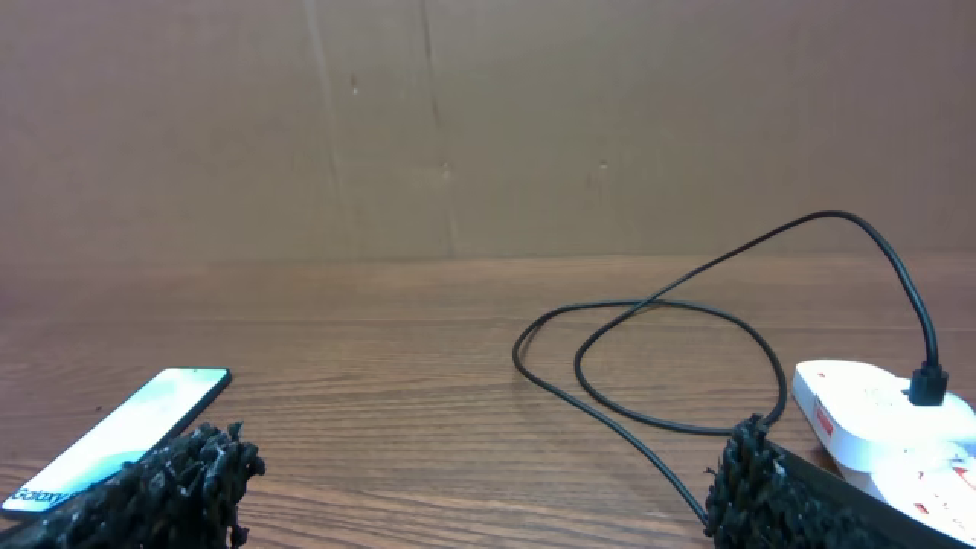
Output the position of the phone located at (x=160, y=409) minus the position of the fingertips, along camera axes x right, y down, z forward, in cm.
[-26.9, 8.0, 31.5]
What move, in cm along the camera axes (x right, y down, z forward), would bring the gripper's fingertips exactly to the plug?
[23.3, 2.1, 16.0]
